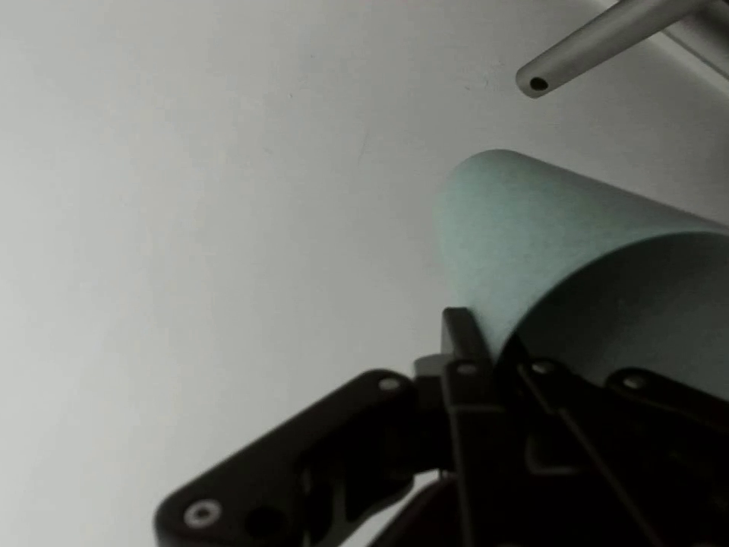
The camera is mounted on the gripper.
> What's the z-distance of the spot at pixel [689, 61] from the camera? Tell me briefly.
Maybe 0.442 m.
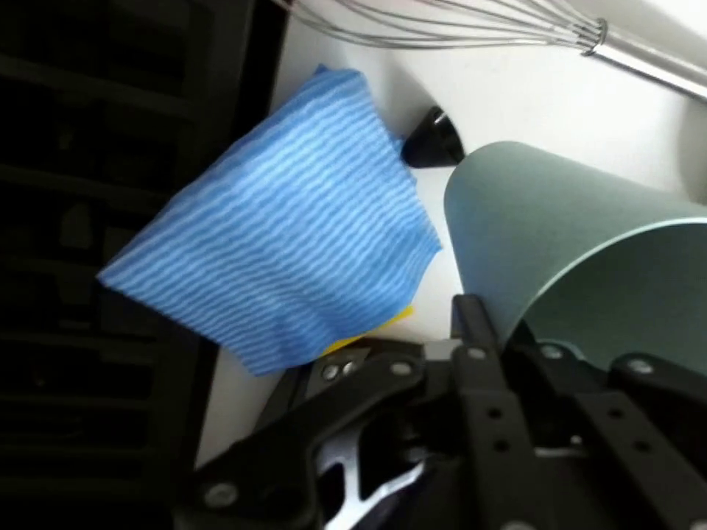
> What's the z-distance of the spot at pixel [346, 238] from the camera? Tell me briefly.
Maybe 0.304 m.
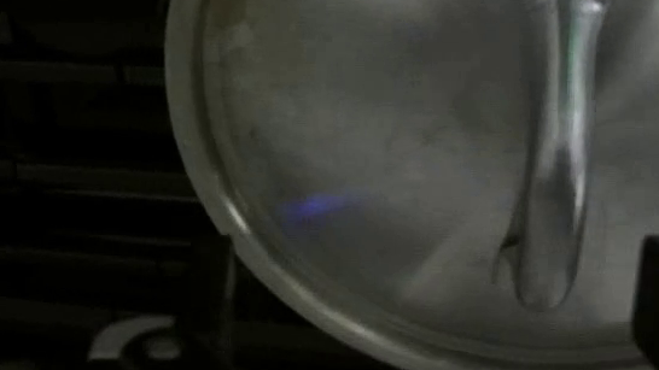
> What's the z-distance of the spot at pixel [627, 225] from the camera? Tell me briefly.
Maybe 0.256 m.
